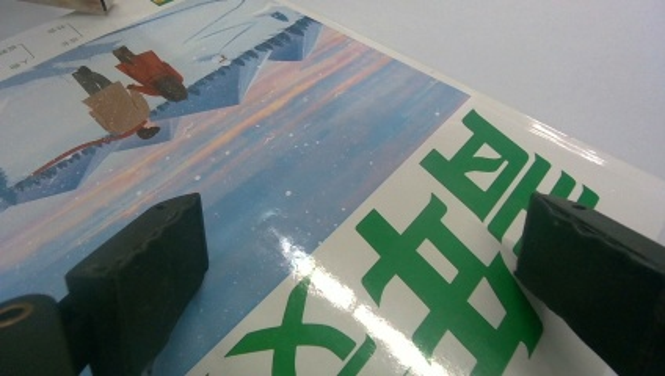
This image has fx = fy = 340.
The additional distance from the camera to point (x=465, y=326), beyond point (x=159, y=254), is 25 millimeters.
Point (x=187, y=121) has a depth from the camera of 131 millimeters.
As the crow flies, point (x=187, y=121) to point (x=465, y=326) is 117 millimeters.
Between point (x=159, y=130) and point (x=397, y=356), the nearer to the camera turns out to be point (x=397, y=356).
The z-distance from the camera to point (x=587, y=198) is 110 millimeters.
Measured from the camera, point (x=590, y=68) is 171 millimeters away.
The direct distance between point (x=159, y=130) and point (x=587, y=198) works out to 151 millimeters.
